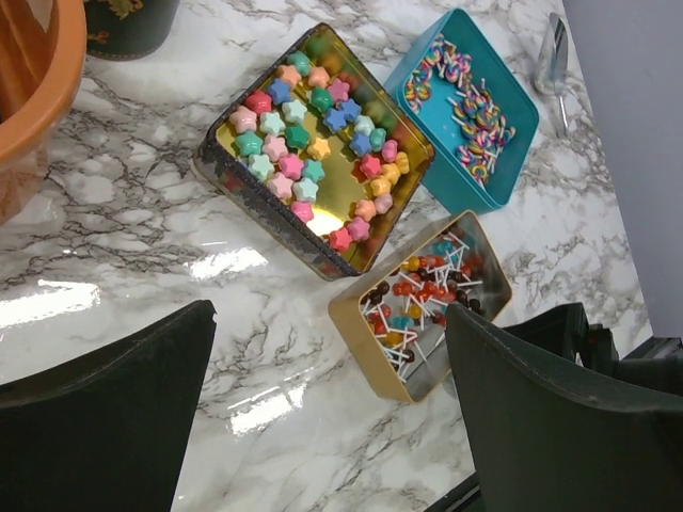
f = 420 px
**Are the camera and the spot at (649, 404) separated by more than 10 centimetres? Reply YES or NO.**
NO

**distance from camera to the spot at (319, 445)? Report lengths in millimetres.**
369 millimetres

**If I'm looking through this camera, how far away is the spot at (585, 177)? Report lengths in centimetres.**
70.3 centimetres

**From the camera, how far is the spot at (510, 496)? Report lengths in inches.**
3.6 inches

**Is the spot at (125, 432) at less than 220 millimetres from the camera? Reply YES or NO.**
YES

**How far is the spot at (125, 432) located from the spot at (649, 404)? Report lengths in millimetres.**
99 millimetres

